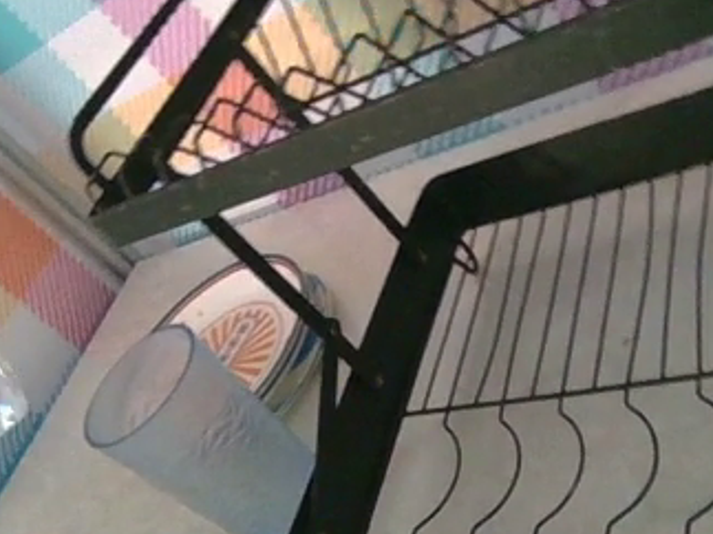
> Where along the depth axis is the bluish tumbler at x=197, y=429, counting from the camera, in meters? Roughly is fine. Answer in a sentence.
The bluish tumbler at x=197, y=429 has a depth from the camera of 0.47 m.
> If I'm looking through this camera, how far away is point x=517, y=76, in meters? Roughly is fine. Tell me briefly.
Point x=517, y=76 appears at a camera distance of 0.24 m.
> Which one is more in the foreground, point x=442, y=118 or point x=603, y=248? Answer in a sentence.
In the depth comparison of point x=442, y=118 and point x=603, y=248, the closer one is point x=442, y=118.
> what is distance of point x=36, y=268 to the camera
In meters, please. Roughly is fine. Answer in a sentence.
The distance between the camera and point x=36, y=268 comes out to 0.96 m.
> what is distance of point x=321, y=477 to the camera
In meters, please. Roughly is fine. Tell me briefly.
Measured from the camera, point x=321, y=477 is 0.45 m away.
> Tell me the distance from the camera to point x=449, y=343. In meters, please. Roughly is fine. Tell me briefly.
The camera is separated from point x=449, y=343 by 0.56 m.
